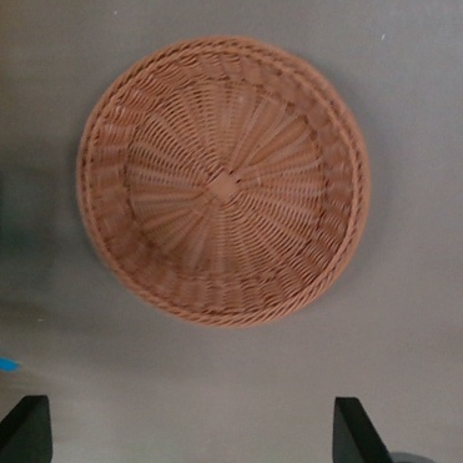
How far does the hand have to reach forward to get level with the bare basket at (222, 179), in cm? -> 36.6
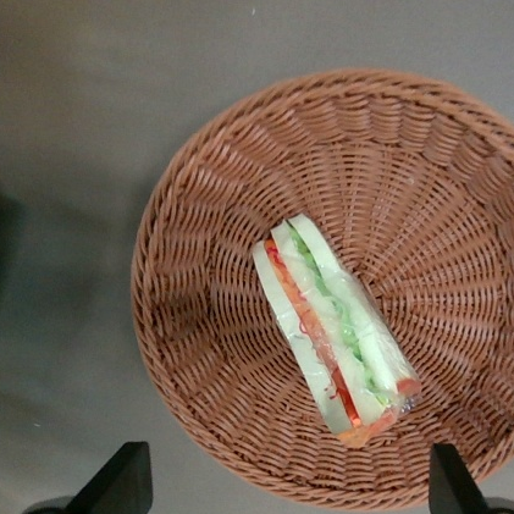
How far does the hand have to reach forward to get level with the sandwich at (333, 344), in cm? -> 9.7
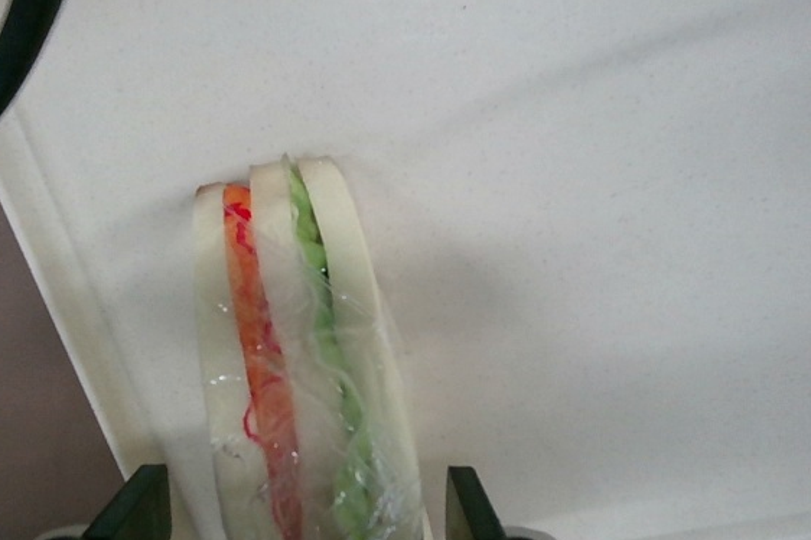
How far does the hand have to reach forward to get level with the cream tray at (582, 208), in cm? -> 2.0
